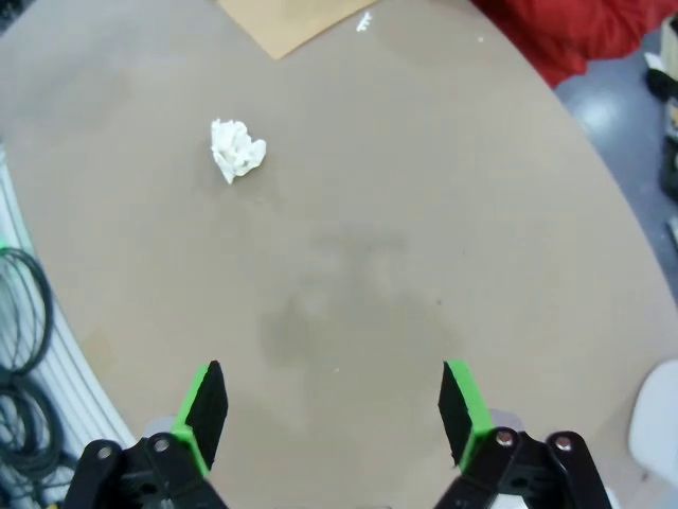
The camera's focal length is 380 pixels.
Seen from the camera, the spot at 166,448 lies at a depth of 8.6 cm.
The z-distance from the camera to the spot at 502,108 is 35.9 cm.
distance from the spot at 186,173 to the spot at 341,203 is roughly 16.0 cm
